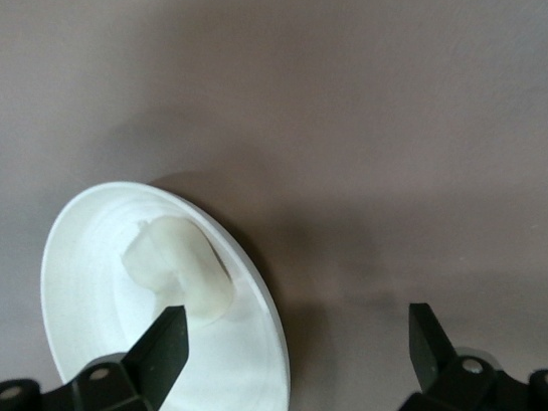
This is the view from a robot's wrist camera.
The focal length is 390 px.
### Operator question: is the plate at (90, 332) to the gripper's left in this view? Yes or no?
yes

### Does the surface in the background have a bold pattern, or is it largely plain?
The surface is largely plain, with no bold pattern.

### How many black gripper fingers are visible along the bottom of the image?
Two gripper fingers

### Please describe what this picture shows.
The picture shows a round white dish holding a smooth, pale, rounded object on a plain greyish-brown surface, with the black fingers of a gripper at the bottom edge.

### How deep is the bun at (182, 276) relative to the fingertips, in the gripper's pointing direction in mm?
approximately 42mm

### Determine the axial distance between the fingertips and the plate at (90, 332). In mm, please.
approximately 79mm

